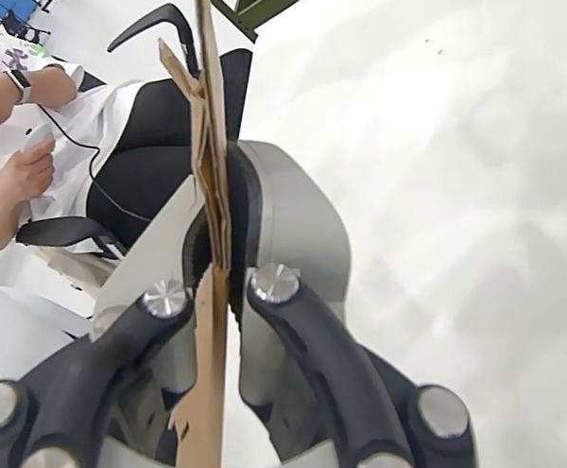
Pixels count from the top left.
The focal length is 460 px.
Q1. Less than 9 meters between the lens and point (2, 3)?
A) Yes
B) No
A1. A) Yes

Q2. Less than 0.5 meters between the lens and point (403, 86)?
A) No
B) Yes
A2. B) Yes

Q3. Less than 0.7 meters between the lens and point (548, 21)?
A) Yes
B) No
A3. A) Yes

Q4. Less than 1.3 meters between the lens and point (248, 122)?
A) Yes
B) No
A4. A) Yes

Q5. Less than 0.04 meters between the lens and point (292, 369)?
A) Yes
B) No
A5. B) No

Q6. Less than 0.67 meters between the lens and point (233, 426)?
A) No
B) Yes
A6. B) Yes

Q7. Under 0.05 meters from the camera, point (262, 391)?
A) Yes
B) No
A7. B) No

